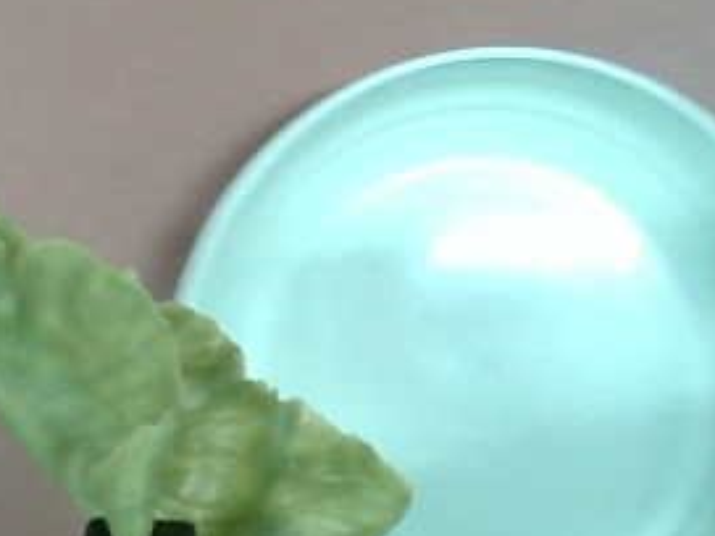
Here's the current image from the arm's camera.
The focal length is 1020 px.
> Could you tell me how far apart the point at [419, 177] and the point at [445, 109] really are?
2.2 centimeters
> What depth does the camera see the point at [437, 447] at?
31.3 centimeters
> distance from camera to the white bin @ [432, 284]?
Not in frame
